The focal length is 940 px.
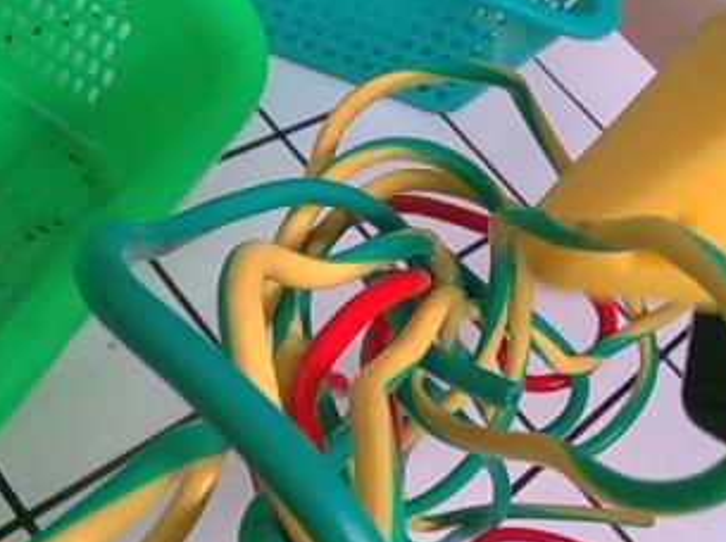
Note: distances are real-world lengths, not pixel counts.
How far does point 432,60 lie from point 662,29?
0.924ft

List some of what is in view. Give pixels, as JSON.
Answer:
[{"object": "cables", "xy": [353, 383]}]

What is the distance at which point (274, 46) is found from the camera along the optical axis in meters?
0.485

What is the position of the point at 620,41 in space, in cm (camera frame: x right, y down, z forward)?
(17.4, -15.6, 63.5)

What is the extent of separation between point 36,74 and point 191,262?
0.106m

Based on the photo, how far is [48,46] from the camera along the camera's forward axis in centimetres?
39.7

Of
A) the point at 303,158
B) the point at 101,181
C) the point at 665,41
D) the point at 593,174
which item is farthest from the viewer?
the point at 665,41

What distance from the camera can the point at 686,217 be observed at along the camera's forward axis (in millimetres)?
89

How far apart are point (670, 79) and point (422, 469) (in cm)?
30.4

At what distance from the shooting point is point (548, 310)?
0.465 m

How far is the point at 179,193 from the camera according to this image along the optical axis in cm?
30.0

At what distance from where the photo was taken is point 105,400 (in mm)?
354

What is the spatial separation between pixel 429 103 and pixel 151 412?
23.8 cm

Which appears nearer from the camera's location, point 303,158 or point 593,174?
point 593,174

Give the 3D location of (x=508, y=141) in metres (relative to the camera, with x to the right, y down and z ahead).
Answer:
(0.082, -0.073, 0.530)

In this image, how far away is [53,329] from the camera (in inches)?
10.07

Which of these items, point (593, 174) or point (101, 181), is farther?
point (101, 181)

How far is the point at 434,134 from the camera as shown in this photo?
50.8cm
